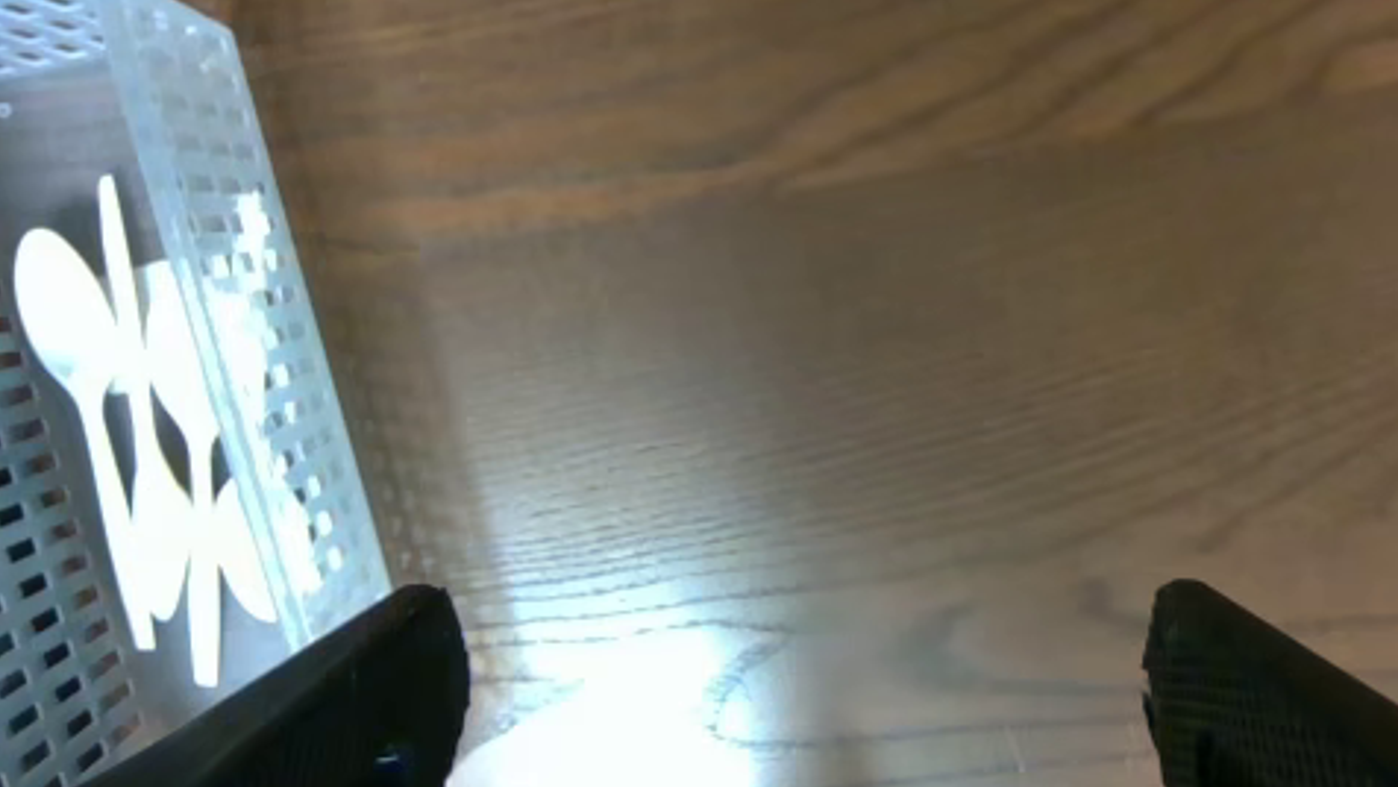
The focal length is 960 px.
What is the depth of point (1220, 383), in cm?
39.1
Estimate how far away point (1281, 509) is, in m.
0.397
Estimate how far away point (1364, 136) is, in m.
0.383
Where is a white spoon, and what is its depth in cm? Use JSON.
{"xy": [171, 389], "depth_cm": 35.7}
